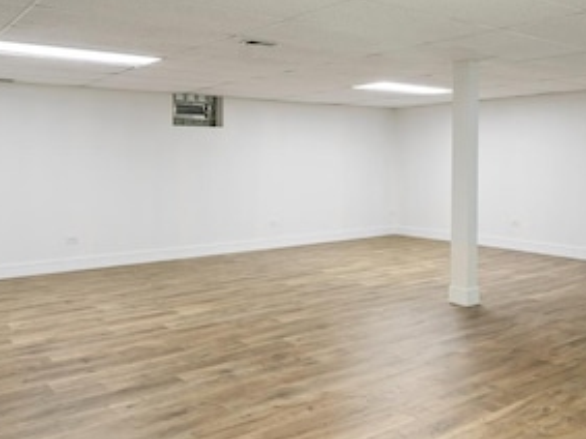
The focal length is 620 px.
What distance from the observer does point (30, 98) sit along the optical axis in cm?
766

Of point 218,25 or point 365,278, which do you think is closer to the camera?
point 218,25

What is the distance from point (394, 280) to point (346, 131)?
401 cm

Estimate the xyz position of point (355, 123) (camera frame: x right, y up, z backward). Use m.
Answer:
(1.08, 1.64, -10.42)

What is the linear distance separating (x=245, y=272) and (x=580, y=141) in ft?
15.5

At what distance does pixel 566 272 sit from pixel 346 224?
13.5 feet

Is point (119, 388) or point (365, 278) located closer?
point (119, 388)

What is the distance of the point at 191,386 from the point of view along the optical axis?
396 cm

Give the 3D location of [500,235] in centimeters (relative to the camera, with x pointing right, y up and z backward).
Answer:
(314, -23, -915)

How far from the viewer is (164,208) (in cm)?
871

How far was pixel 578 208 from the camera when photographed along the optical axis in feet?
26.4

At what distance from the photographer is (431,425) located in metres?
3.23

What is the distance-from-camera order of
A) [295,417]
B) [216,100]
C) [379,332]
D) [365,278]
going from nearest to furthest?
[295,417] → [379,332] → [365,278] → [216,100]

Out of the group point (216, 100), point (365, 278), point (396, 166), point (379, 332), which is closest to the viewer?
point (379, 332)

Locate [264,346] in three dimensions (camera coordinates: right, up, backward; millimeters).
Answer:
(-189, -915, -4699)

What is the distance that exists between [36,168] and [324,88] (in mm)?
3556

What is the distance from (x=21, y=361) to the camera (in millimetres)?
4553

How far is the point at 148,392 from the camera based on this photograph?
3.88 metres

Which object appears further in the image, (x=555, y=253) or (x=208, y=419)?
(x=555, y=253)

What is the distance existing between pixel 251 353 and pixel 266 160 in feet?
17.4

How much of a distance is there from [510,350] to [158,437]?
8.06 ft

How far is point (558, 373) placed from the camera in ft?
12.7

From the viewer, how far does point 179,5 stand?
11.5 ft
